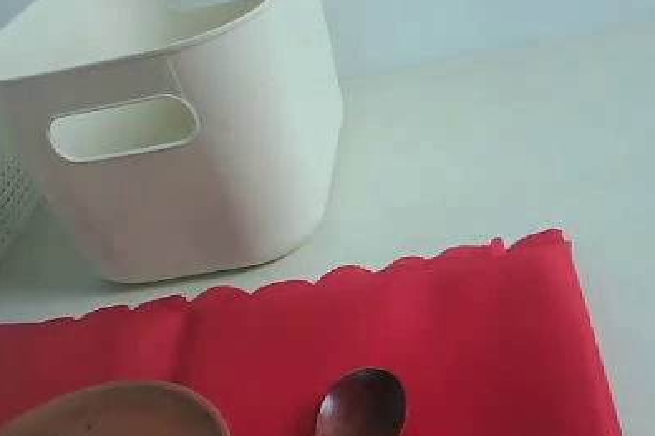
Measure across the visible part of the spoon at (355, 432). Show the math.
Actual span ≈ 3.7 cm
Edge pixels: (315, 432), (400, 432)
Span in pixels = 400 - 315 = 85 px
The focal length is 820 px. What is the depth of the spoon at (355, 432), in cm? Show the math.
Distance from the camera = focal length · actual span / span in pixels = 820 · 3.7 / 85 = 35.7 cm
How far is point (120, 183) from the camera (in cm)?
44.9
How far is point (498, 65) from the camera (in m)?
0.645
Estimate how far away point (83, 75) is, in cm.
40.4
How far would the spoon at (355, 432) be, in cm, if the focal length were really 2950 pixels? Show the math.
Distance from the camera = focal length · actual span / span in pixels = 2950 · 3.7 / 85 = 128.4 cm
